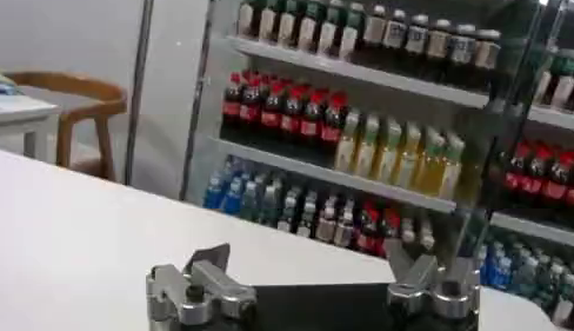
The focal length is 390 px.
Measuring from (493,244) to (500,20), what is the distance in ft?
2.602

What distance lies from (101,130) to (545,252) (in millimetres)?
1788

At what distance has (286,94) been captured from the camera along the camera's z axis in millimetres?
1394

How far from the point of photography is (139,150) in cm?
217.7

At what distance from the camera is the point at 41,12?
2134 millimetres

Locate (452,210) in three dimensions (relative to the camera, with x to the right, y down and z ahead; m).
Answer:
(0.560, 0.151, 1.295)

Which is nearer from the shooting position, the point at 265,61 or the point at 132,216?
the point at 132,216

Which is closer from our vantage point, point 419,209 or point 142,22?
point 419,209

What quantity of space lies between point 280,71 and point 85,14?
118.3 centimetres

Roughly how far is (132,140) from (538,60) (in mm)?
1886

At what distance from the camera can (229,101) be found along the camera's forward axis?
55.30 inches

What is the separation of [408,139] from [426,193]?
0.201m

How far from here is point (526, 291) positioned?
4.283 ft

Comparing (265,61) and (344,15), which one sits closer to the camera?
(344,15)

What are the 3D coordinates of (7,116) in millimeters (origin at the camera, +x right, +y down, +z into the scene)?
(-701, -124, 995)

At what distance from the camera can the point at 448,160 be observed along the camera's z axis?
4.220ft

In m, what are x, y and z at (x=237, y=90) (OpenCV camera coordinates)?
(-0.176, -0.266, 1.390)

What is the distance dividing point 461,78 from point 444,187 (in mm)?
366

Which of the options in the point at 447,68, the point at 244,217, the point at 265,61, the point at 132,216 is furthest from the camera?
the point at 265,61

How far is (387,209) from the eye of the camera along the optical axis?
4.629 feet

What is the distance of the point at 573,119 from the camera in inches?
46.54

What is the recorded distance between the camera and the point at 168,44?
6.567ft

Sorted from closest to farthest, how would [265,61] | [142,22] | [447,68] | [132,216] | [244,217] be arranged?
[132,216]
[447,68]
[244,217]
[265,61]
[142,22]
